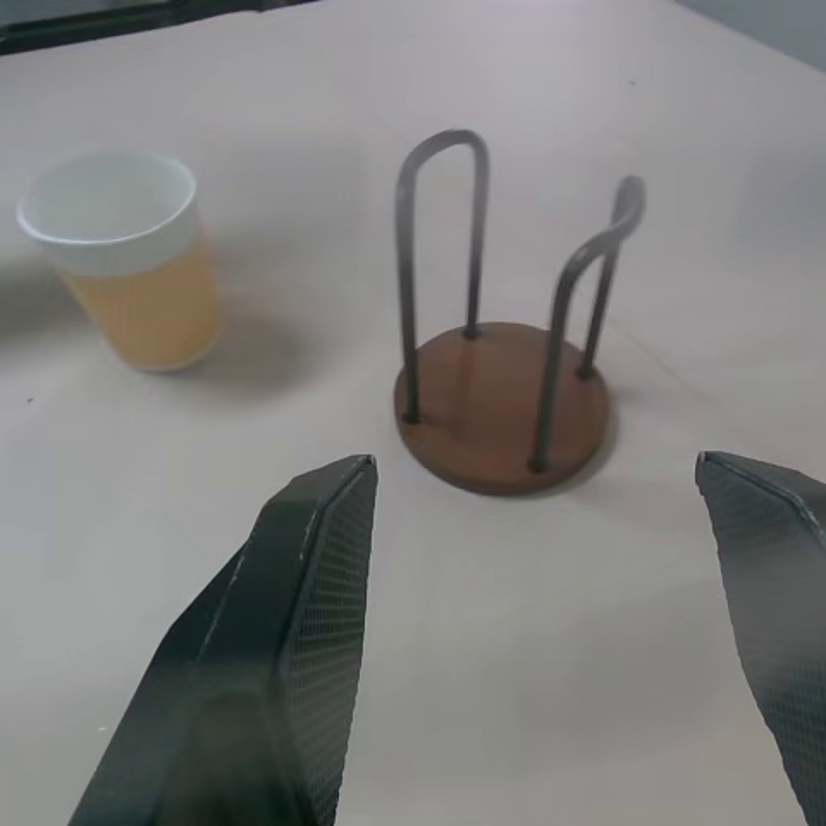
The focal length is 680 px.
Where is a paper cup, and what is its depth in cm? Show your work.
Location: (155, 288)
Opposite edges: (78, 299), (196, 209)
Size in the image = √((196 − 78)² + (299 − 209)²) = 148 px
Actual size ≈ 6.7 cm
Distance from the camera = focal length × actual size ÷ size in the image = 680 × 6.7 ÷ 148 = 30.8 cm
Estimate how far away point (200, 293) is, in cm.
32.5
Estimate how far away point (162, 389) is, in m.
0.33
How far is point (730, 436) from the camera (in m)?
0.32
